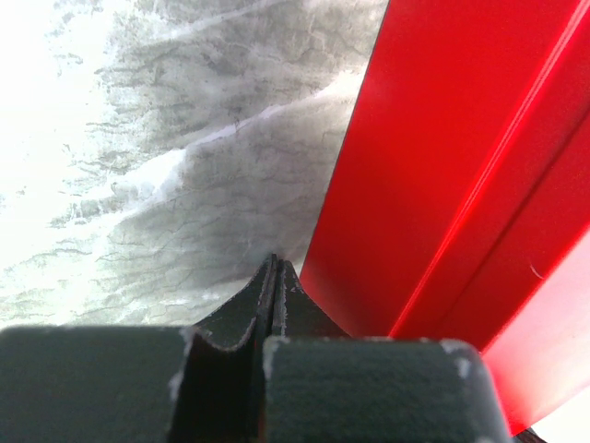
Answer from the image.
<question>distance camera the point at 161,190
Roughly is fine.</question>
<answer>113 millimetres from the camera.</answer>
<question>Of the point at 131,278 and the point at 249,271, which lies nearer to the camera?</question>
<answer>Looks like the point at 131,278.</answer>
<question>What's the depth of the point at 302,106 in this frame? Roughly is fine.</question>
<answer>113 millimetres from the camera.</answer>
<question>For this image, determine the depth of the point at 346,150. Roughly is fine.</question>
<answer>124 millimetres from the camera.</answer>
